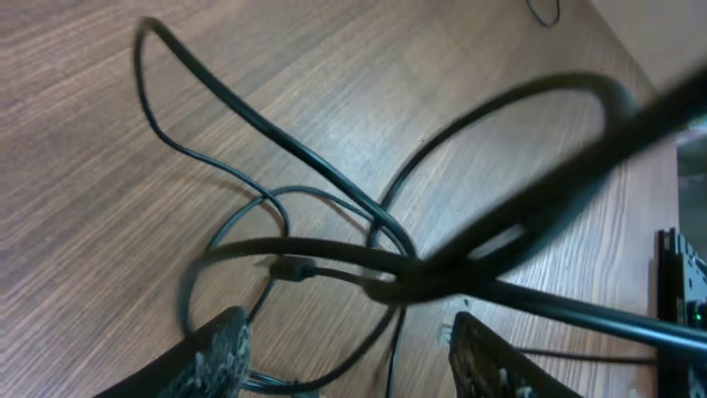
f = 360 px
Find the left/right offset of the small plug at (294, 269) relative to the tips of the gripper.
36 mm to the left, more or less.
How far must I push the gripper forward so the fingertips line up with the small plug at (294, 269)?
Approx. 106 mm.
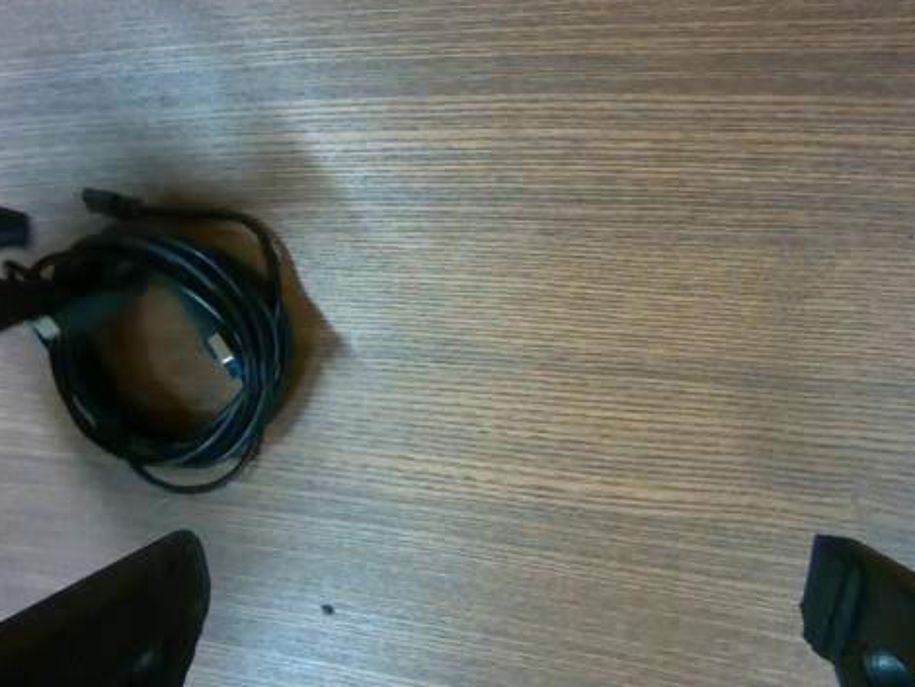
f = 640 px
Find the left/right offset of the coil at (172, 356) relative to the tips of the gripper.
148 mm to the left, more or less.
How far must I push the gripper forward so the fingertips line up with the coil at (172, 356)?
Approx. 168 mm.
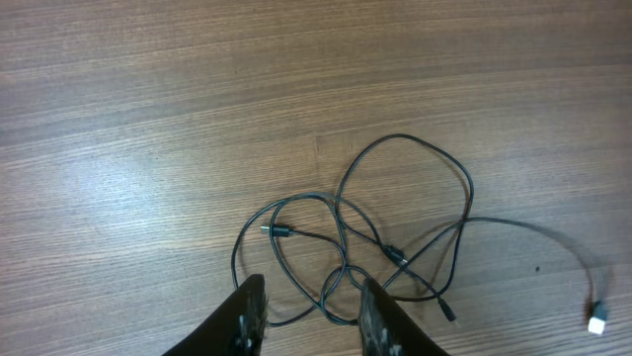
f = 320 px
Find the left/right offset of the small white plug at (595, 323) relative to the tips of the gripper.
317 mm to the right, more or less.
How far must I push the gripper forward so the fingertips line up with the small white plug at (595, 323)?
Approx. 181 mm.
